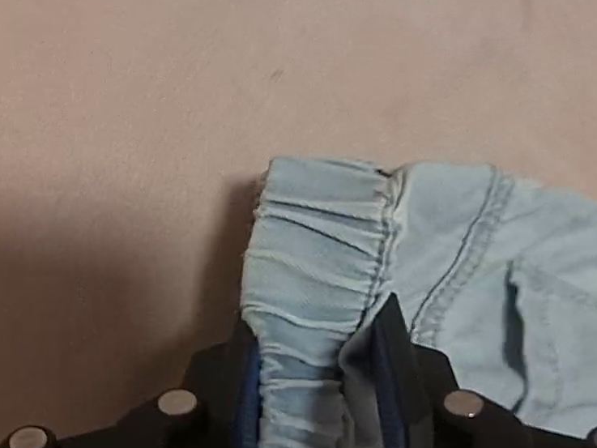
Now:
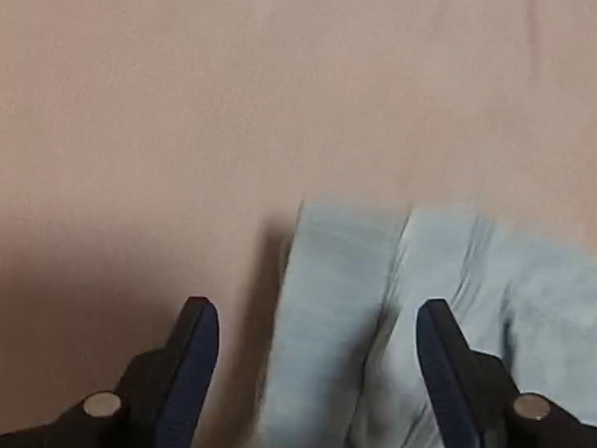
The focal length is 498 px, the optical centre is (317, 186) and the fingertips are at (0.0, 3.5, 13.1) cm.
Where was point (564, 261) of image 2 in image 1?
[581, 219]
